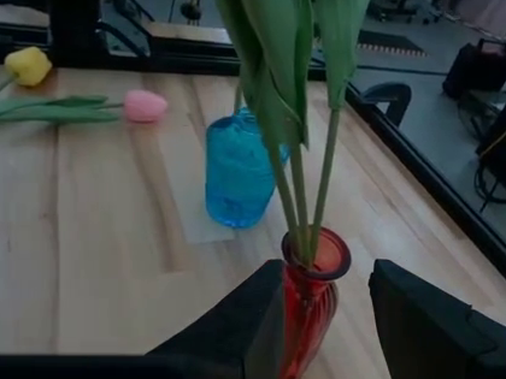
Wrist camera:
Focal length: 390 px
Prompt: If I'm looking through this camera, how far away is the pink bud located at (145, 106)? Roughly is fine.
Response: 42 centimeters

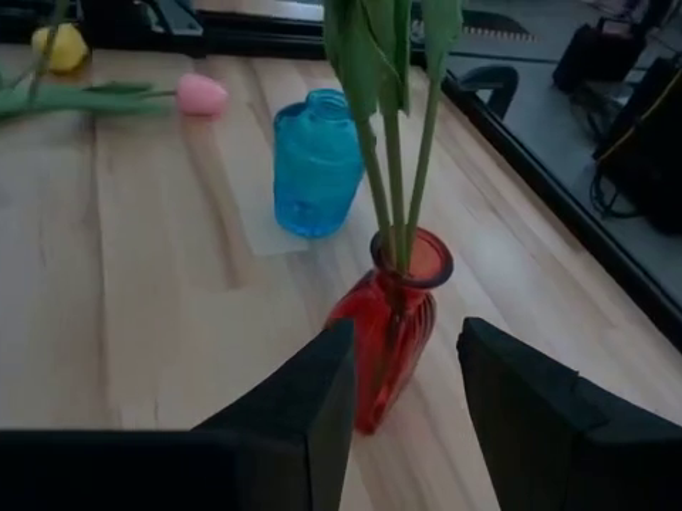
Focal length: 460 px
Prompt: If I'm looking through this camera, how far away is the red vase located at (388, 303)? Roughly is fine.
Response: 21 centimeters

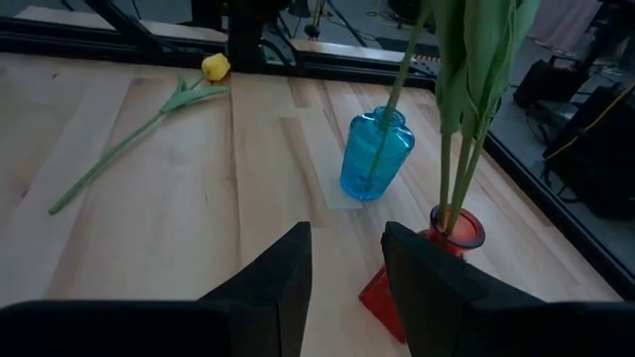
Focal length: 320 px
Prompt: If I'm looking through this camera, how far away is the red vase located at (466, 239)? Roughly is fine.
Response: 20 centimeters

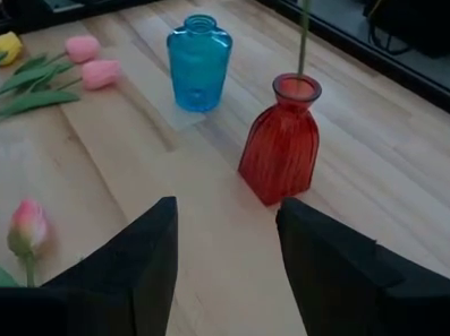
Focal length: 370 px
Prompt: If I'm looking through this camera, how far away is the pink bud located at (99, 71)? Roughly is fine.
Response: 44 centimeters

